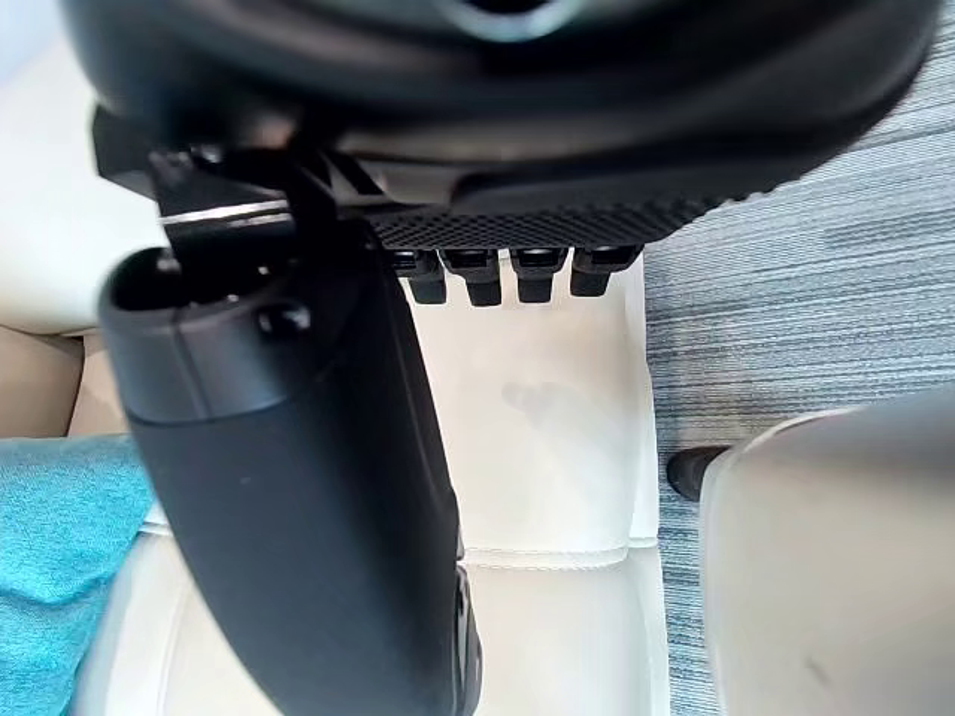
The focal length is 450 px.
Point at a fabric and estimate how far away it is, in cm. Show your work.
Location: (75, 495)
Edges: (76, 439), (76, 673)
Span in the image = 673 - 439 = 234 px
Physical span ≈ 17.7 cm
Distance from the camera = focal length * physical span / span in the image = 450 * 17.7 / 234 = 34.0 cm
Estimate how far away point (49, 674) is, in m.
0.304
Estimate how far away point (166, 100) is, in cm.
4.1
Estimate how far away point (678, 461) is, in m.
0.541
